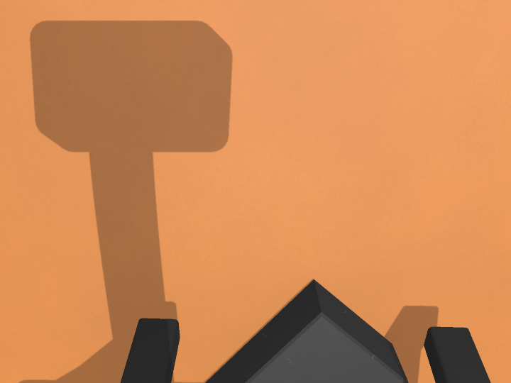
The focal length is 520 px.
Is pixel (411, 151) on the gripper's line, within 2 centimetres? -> nope
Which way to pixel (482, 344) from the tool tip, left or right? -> right
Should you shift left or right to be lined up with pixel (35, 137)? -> left
